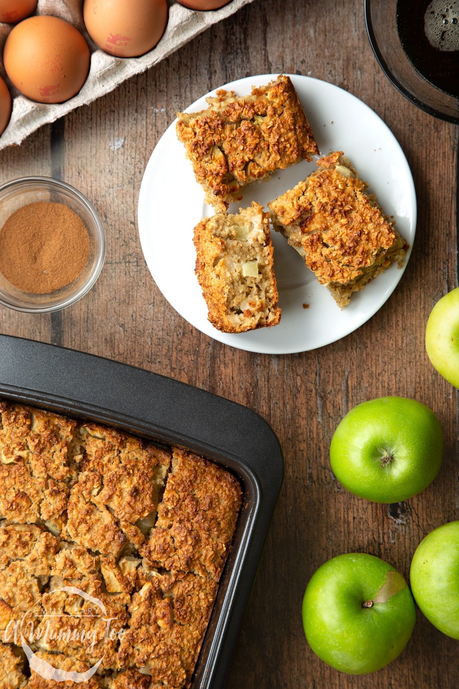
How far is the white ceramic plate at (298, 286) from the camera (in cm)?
72.6
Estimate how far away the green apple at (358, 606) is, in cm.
68.7
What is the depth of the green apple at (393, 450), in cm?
69.6
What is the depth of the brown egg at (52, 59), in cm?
70.4
